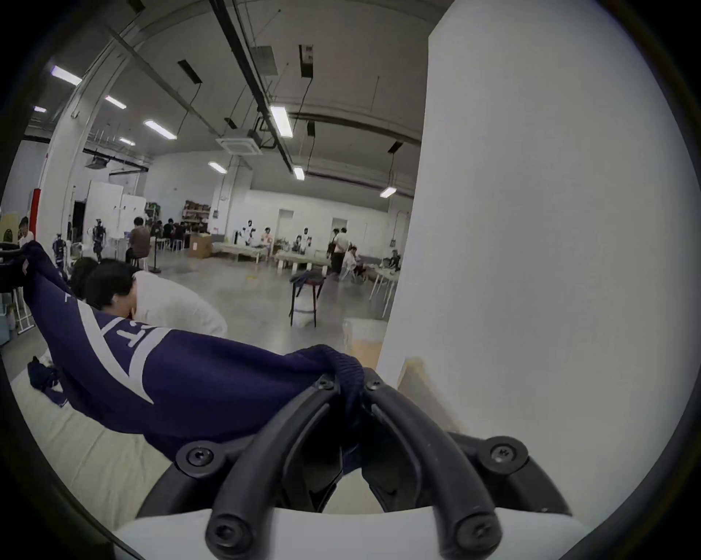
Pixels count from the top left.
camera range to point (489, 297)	43 cm
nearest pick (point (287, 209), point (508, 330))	point (508, 330)
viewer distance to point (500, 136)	39 cm
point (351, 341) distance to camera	261 cm
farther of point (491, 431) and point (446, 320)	point (446, 320)
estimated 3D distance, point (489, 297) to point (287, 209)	746 cm
